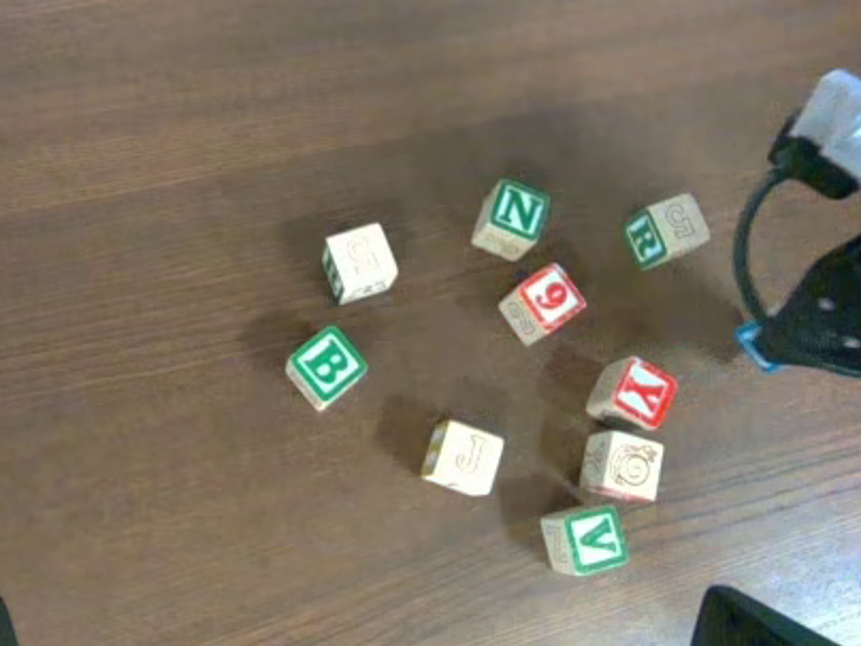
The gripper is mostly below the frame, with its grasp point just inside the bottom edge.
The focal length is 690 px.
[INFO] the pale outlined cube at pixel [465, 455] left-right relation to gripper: Right
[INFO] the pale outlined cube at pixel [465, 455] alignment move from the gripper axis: Right by 0.053 meters / down by 0.115 meters
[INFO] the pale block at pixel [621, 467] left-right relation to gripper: Right
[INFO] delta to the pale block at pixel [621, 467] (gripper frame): Right by 0.137 meters / down by 0.128 meters / forward by 0.238 meters
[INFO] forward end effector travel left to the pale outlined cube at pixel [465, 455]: 0.231 meters
